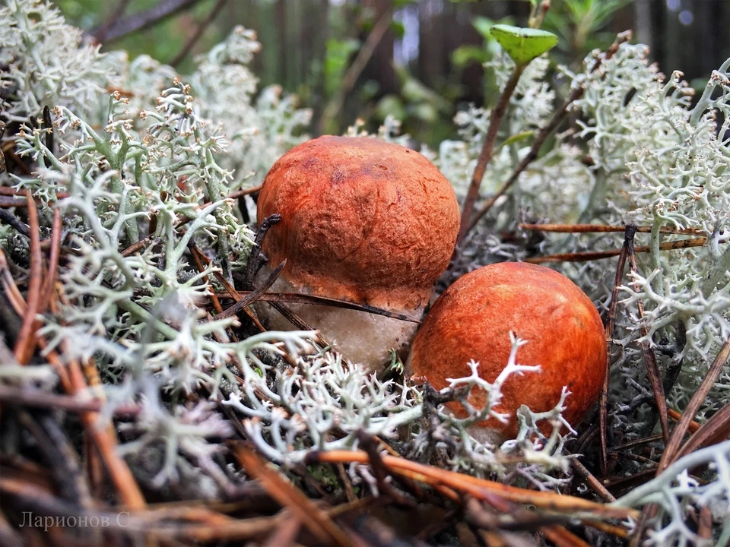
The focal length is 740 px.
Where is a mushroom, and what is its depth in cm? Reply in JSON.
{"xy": [357, 238], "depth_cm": 14.9}
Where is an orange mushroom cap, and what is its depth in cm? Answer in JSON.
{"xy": [490, 343], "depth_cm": 14.5}
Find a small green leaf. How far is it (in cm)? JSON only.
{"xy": [523, 42], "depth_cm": 17.6}
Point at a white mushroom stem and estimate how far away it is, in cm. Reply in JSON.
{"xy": [345, 327], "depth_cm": 15.7}
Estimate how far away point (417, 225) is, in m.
0.151
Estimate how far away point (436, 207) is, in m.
0.154
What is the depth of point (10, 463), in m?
0.106
